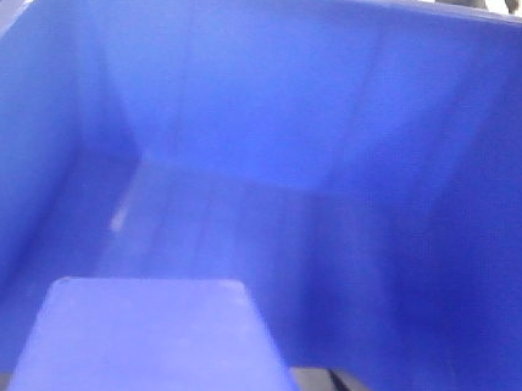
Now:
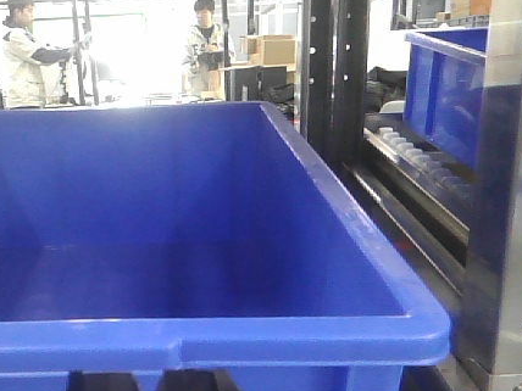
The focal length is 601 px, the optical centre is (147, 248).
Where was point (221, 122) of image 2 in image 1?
[459, 43]
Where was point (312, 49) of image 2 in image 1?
out of view
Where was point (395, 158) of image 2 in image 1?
out of view
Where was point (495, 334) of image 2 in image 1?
out of view
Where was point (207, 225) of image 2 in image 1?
[376, 182]
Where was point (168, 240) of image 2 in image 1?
[314, 188]
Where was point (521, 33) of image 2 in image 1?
out of view
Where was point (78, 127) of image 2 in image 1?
[232, 3]
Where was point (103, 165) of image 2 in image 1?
[252, 67]
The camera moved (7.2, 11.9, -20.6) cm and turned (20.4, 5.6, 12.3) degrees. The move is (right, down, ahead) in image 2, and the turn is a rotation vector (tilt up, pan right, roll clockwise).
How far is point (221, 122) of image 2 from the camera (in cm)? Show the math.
Same point in image 1: (459, 43)
Lens distortion: small
Corrected for the turn = (459, 43) rotated by (-20.4, -5.6, -12.3) degrees = (347, 218)
Shift in x = 347 - 221 = 126 px
Pixels from centre = 347 - 147 = 200 px
Depth = (focal length · move right - pixels from centre · move ahead) / shift = (601 · 7.2 - 200 · (-20.6)) / 126 = (4327.2 - (-4120)) / 126 = 8447.2 / 126 = 67.0 cm
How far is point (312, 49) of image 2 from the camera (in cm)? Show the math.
Same point in image 1: out of view, so can't triangulate
Depth ≈ 98.9 cm
